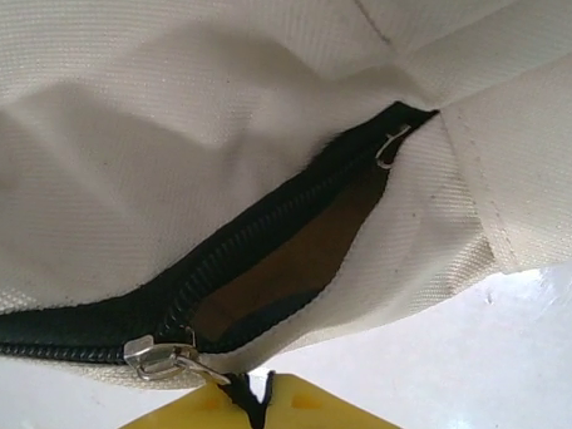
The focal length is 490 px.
how far away is the spot at pixel (x=567, y=381) from the camera in this shot
In millimeters, please.
Answer:
about 164mm
how far away is the spot at pixel (x=453, y=227) from the camera in this shot
In millimeters, please.
Answer:
about 111mm
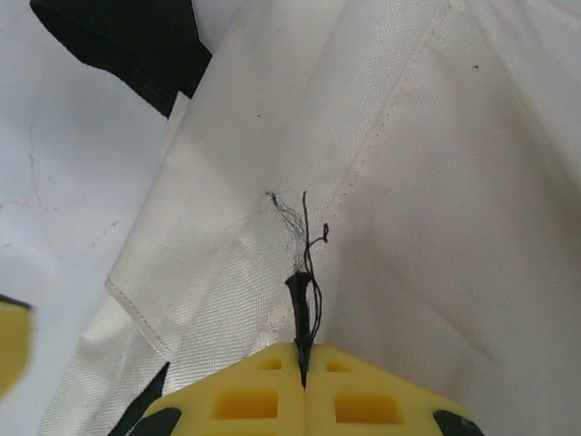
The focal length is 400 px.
how far away is the spot at pixel (x=340, y=45) from the camera in this shot
In millimeters, please.
Answer:
about 157mm
how far away is the spot at pixel (x=23, y=182) from the camera in this shot
In millimeters, please.
Answer:
about 236mm
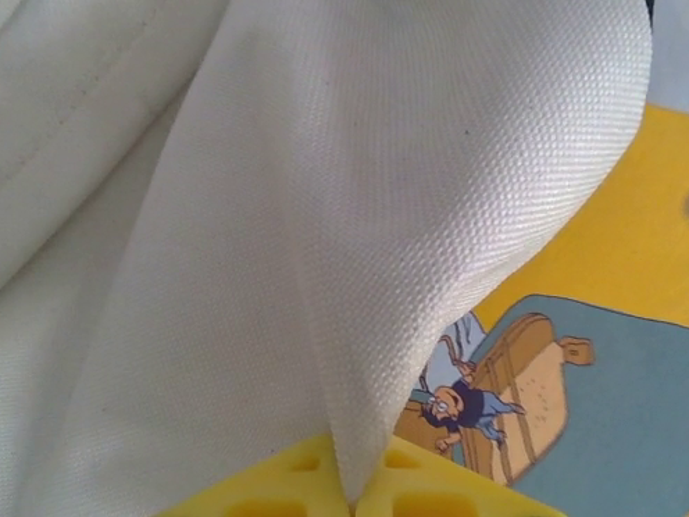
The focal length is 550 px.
how far away is the spot at pixel (x=268, y=503) from the camera in this shot
In millimeters, please.
Answer:
about 71mm
how far away is the spot at pixel (x=416, y=343) from the camera in this shot
In millimeters, please.
Answer:
about 80mm
